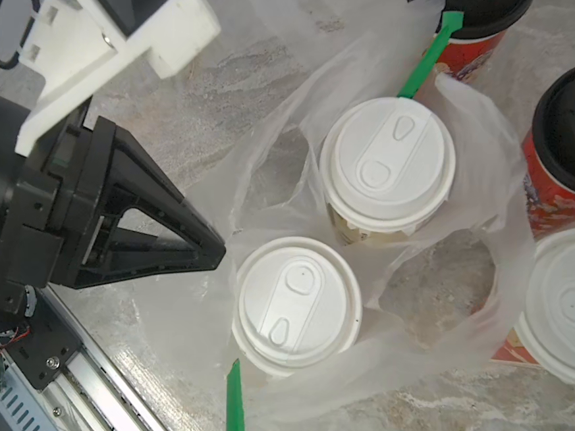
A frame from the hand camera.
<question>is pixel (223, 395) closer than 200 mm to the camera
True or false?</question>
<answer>False.</answer>
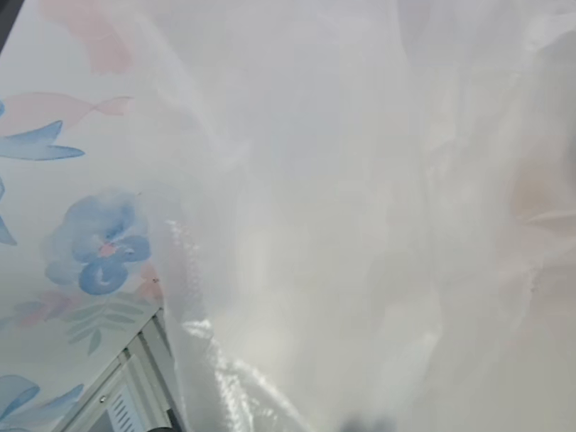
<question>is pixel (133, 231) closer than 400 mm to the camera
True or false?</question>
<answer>False.</answer>
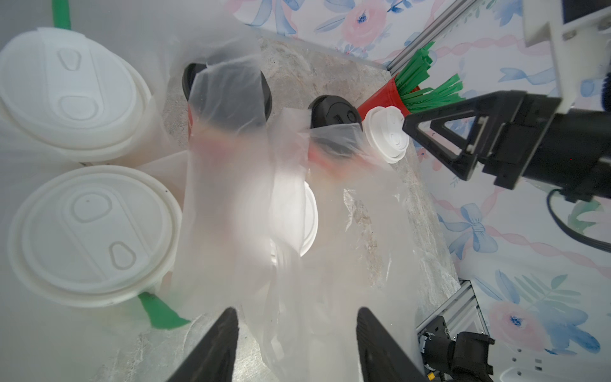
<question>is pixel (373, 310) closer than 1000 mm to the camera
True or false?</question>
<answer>True.</answer>
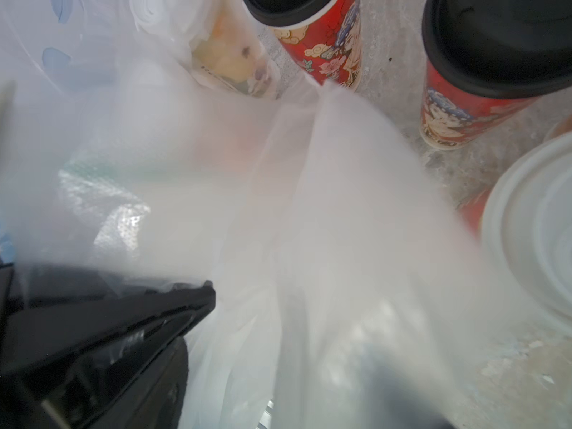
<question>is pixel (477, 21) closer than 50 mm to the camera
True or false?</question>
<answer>False.</answer>
